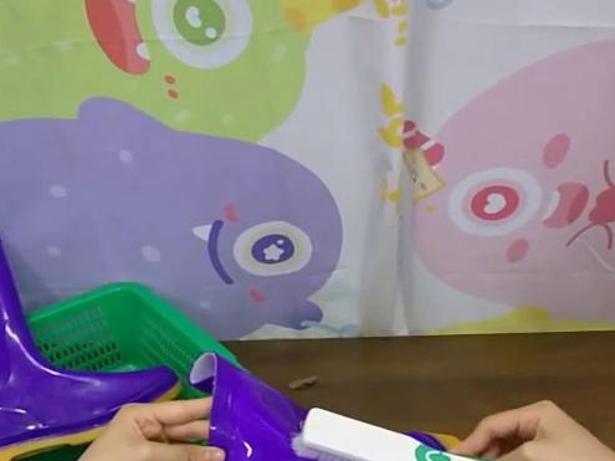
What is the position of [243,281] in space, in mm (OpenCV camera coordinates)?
(-71, 63, 699)

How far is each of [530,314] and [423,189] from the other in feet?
0.818

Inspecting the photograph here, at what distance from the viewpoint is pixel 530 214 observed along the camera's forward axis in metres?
0.634

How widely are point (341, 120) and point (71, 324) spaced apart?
1.212 ft

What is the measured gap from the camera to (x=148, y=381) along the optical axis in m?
0.607

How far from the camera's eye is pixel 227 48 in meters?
0.526

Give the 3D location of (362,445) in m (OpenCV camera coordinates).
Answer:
(0.039, 0.167, 0.421)

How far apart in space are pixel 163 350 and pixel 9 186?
0.782 ft

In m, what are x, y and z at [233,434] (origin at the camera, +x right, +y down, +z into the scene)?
(-0.053, 0.160, 0.428)

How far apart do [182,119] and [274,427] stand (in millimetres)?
307

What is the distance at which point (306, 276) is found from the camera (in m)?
0.697

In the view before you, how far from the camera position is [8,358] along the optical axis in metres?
0.572

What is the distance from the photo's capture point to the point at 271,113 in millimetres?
567

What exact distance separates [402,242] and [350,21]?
0.871ft

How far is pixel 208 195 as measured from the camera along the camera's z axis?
618 millimetres

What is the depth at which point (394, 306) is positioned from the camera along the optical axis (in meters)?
0.741

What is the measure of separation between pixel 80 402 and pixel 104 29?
1.190 feet

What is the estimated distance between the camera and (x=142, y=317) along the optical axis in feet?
2.213
